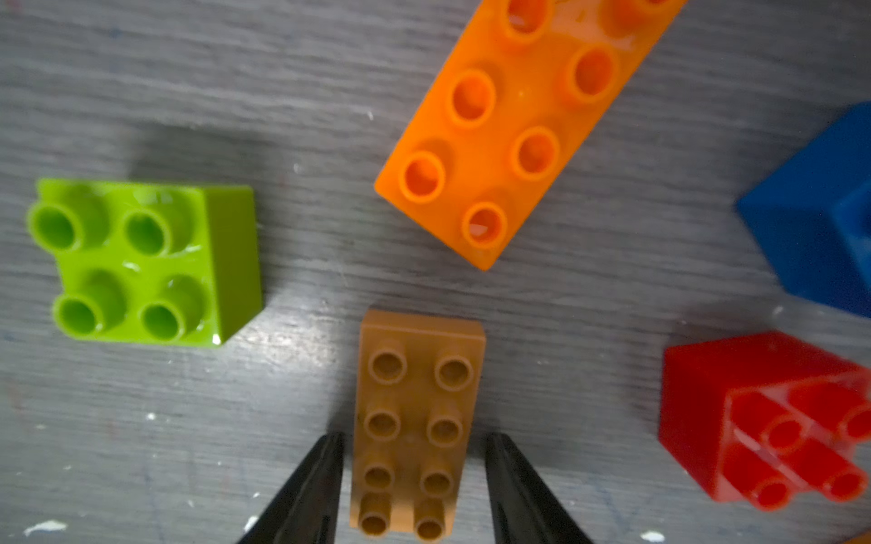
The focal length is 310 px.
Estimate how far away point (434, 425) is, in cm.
7.9
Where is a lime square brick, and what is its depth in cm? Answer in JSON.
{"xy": [152, 250], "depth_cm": 6.1}
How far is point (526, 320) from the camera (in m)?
0.083
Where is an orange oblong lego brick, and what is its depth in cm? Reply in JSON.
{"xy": [540, 66], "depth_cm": 5.7}
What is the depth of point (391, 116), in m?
0.070
